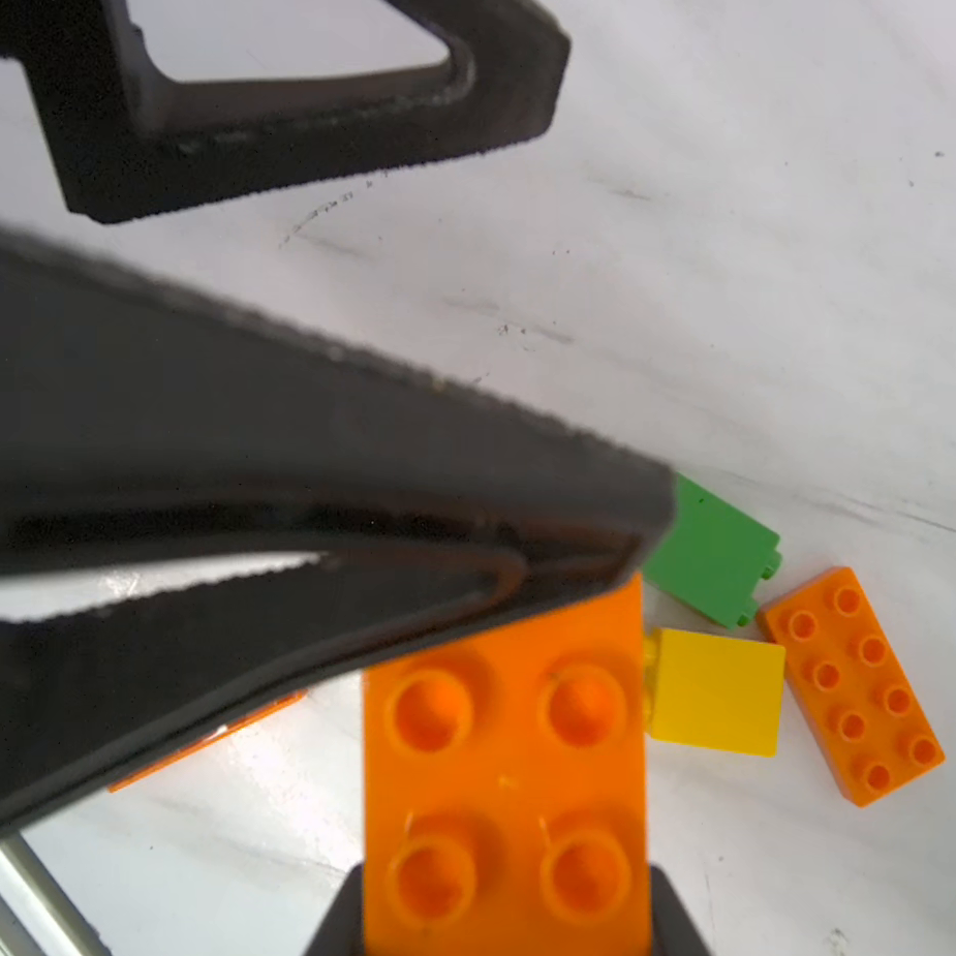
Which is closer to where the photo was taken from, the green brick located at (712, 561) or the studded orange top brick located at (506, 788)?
Measured from the camera, the closer of the green brick located at (712, 561) and the studded orange top brick located at (506, 788) is the studded orange top brick.

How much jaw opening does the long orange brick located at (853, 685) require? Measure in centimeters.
To fit around the long orange brick located at (853, 685), the fingers should spread 3.4 cm.

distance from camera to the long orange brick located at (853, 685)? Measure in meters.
The depth of the long orange brick located at (853, 685) is 0.216 m.

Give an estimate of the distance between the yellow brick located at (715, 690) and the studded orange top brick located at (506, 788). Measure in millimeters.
As the crow flies, the yellow brick located at (715, 690) to the studded orange top brick located at (506, 788) is 149 mm.

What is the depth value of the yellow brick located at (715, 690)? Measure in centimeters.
The camera is separated from the yellow brick located at (715, 690) by 21.1 cm.

